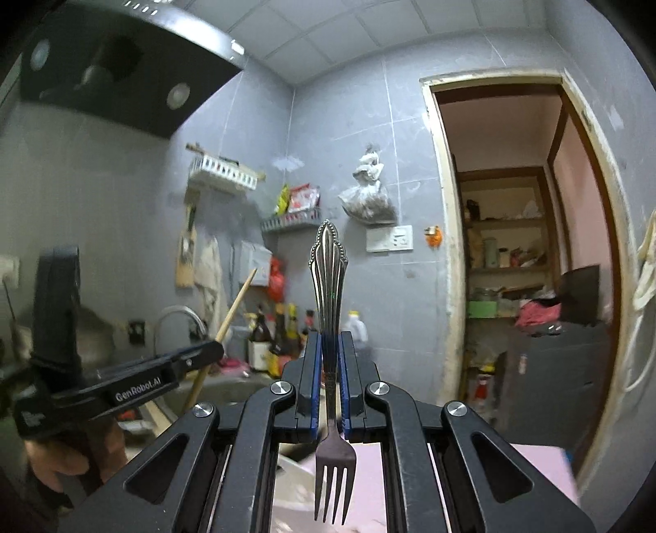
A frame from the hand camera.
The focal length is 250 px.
Query: Camera-to-point at (x=481, y=344) range?
1) 282.0 centimetres
2) 472.7 centimetres
3) 168.2 centimetres
4) 792.4 centimetres
Result: 3)
Query: What is the distance between the camera and the white utensil holder at (x=293, y=484)?
1) 9.4 centimetres
2) 20.4 centimetres
3) 4.3 centimetres
4) 44.3 centimetres
Result: 2)
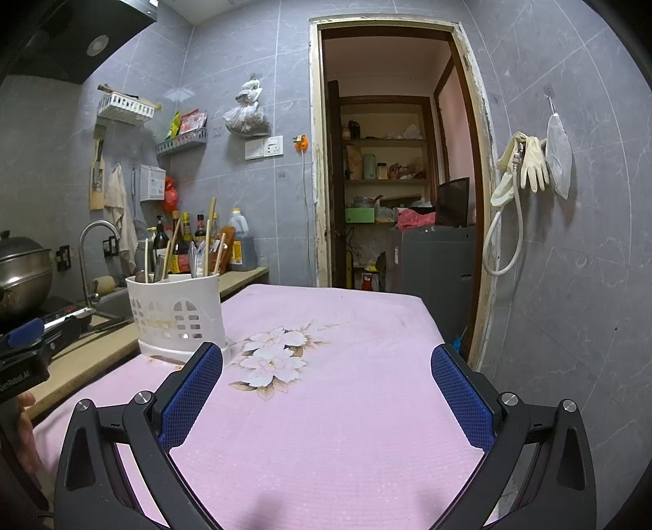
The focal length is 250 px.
Query: Camera-to-pink cloth at (x=346, y=428) range?
1) 14.8 centimetres
2) 10.6 centimetres
3) 20.8 centimetres
Result: 3)
Query: What is the distance between the camera and the point at (x=467, y=182)?
1) 57.0 centimetres
2) 27.6 centimetres
3) 117.5 centimetres
Result: 3)
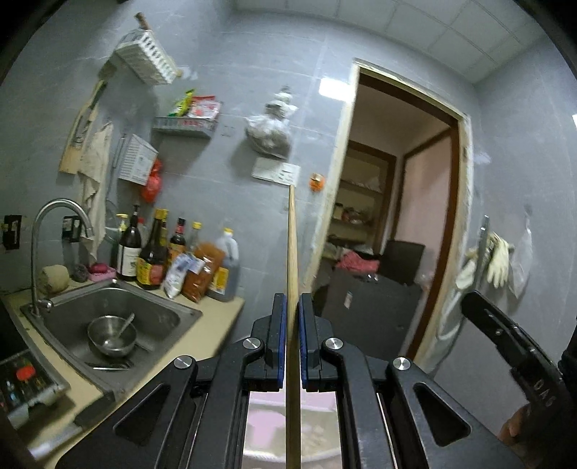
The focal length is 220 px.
Query: Camera-to-bowl at (x=112, y=334) range?
1) 32.3 centimetres
2) 47.7 centimetres
Result: 2)
Query: What is the distance between the camera and the steel sink at (x=152, y=318)?
1) 79.7 centimetres
2) 56.0 centimetres
3) 27.7 centimetres
4) 39.4 centimetres
Result: 2)
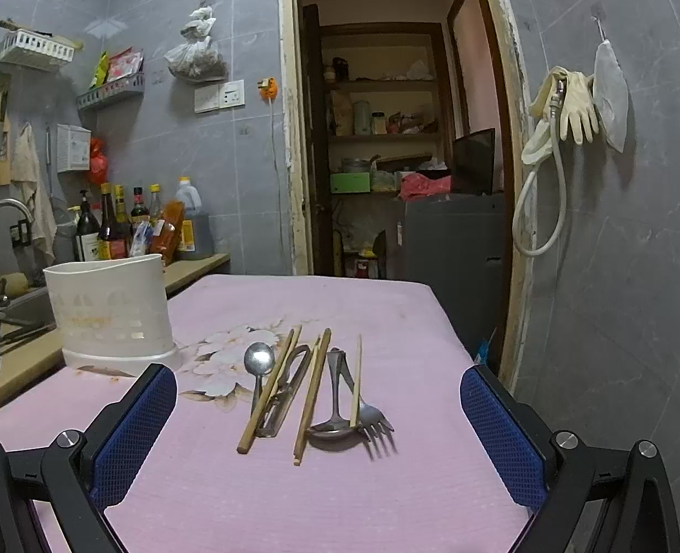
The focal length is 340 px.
Query: Camera-to-point at (x=104, y=301) range?
1) 30.1 centimetres
2) 55.9 centimetres
Result: 1)
Query: What is the distance between the camera and the spoon at (x=259, y=360)?
1) 101.7 centimetres
2) 50.6 centimetres
3) 71.8 centimetres
4) 35.7 centimetres
Result: 4)
